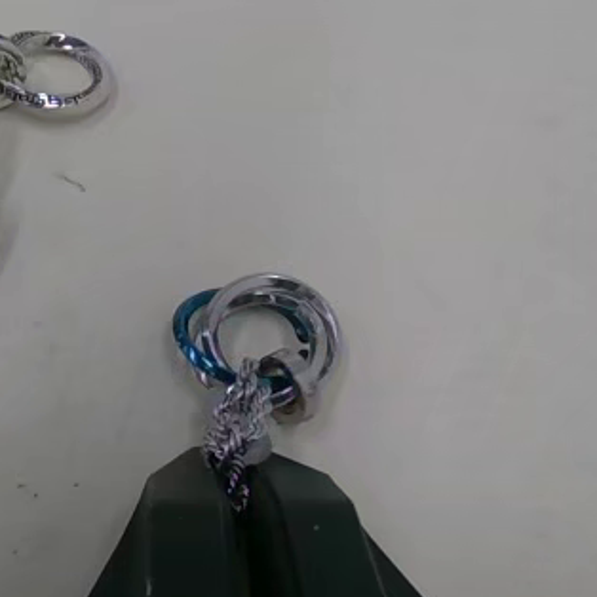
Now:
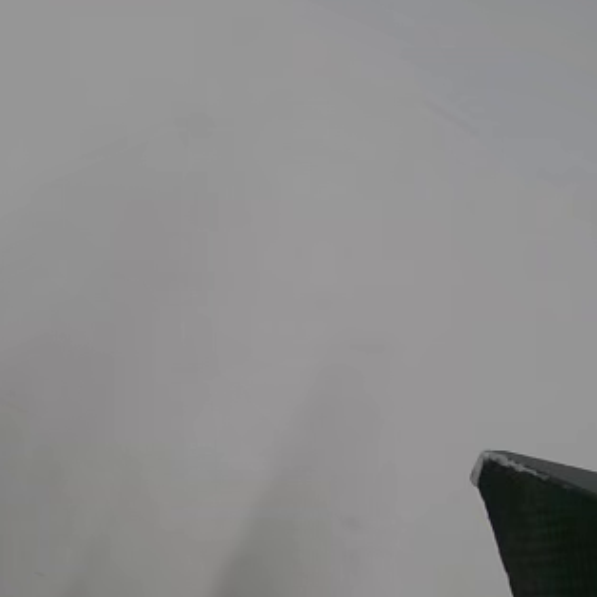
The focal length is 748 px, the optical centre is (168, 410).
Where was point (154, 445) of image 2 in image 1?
[535, 230]
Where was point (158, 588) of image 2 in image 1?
out of view
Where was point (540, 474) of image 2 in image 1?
on the gripper
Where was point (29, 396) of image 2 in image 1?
[363, 212]
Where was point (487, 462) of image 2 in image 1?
on the gripper
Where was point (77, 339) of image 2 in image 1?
[386, 126]
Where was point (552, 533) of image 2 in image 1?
on the gripper
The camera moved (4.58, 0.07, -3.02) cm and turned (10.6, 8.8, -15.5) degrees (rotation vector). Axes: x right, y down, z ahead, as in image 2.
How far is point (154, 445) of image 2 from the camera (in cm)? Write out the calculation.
In image 1: (535, 230)
Lens distortion: small
Without the rotation = (535, 230) rotated by (-10.6, -8.8, 15.5) degrees = (412, 458)
Shift in x = 412 - 154 = 258 px
Pixels from centre = 412 - 168 = 244 px
Depth = (focal length * move right - pixels from centre * move ahead) / shift = (748 * 4.58 - 244 * (-3.02)) / 258 = (3425.84 - (-736.88)) / 258 = 4162.72 / 258 = 16.1 cm
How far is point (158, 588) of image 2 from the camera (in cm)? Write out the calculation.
In image 1: out of view, so can't triangulate
Estimated depth ≈ 14.4 cm
